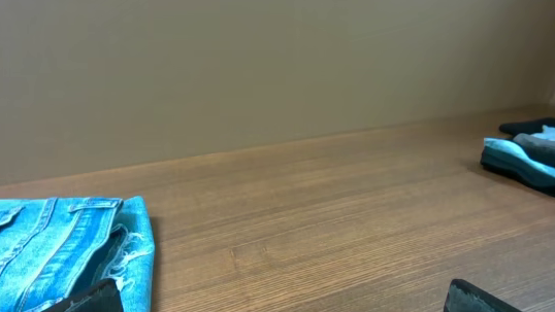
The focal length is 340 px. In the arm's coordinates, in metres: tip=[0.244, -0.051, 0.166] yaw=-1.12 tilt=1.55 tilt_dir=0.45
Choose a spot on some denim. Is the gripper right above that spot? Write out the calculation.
Denim: at (41, 245)
Going straight down, the gripper lands: below the image
Error right in the image ≈ -0.229 m
Error up in the image ≈ 0.175 m
Image right, in the arm's axes = (cos(yaw), sin(yaw)) = (cos(-1.12), sin(-1.12)) = (0.436, -0.900)
Image up, in the arm's axes = (-sin(yaw), cos(yaw)) = (0.900, 0.436)
Move = error right * image right + error up * image up = -0.229 * (0.436, -0.900) + 0.175 * (0.900, 0.436) = (0.058, 0.282) m
Target = tip + move = (0.244, -0.051) + (0.058, 0.282) = (0.302, 0.231) m
Distance to move = sqrt(0.058^2 + 0.282^2) = 0.288 m
Lined up (within 0.02 m)? 0.288 >= 0.02, so no
